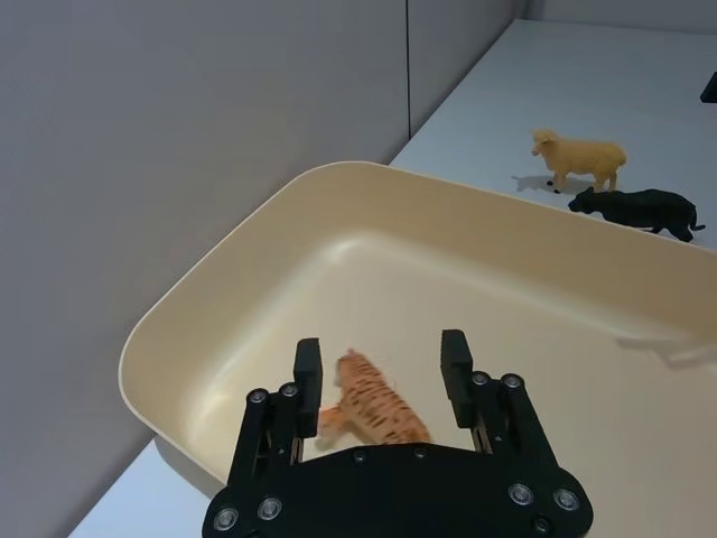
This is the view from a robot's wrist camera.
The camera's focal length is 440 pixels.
Operator: Checking: how far is the tiger at <375, 409> from my camera right now (mm)? Answer in a sentence.
Robot: The camera is separated from the tiger at <375, 409> by 257 mm.
Operator: Checking: how far is the black panther toy at <633, 206> from my camera right now (mm)? Answer in a sentence.
Robot: The camera is separated from the black panther toy at <633, 206> by 350 mm.
Operator: Checking: how far is the surface at <565, 313> from my camera right now (mm)? Answer in a sentence.
Robot: The camera is separated from the surface at <565, 313> by 332 mm.
Operator: Checking: how far is the surface at <668, 289> from my camera right now (mm)? Answer in a sentence.
Robot: The camera is separated from the surface at <668, 289> by 289 mm.
Operator: Checking: how far is the tan sheep toy at <582, 157> from my camera right now (mm)? Answer in a sentence.
Robot: The camera is separated from the tan sheep toy at <582, 157> by 400 mm.
Operator: Checking: how far is the surface at <270, 226> from my camera right now (mm)? Answer in a sentence.
Robot: The camera is separated from the surface at <270, 226> by 332 mm.
Operator: Which is at less depth: the surface at <654, 238> or the surface at <397, 62>? Answer in a sentence.
Robot: Of the two, the surface at <654, 238> and the surface at <397, 62>, the one nearest the camera is the surface at <654, 238>.
